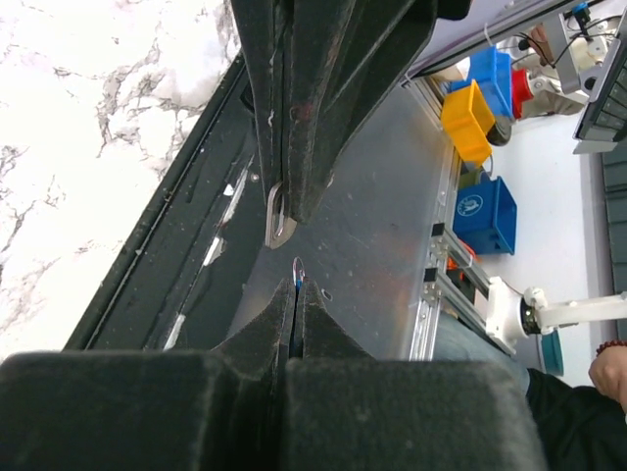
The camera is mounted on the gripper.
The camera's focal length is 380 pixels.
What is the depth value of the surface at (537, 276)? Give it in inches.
Approx. 88.1 in

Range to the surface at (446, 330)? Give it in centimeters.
Approx. 84.8 cm

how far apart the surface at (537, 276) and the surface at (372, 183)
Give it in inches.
Approx. 78.1 in

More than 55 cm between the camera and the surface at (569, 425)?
Yes

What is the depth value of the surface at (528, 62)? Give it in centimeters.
Approx. 133.3 cm

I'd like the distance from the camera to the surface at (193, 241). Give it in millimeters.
Approx. 421 mm

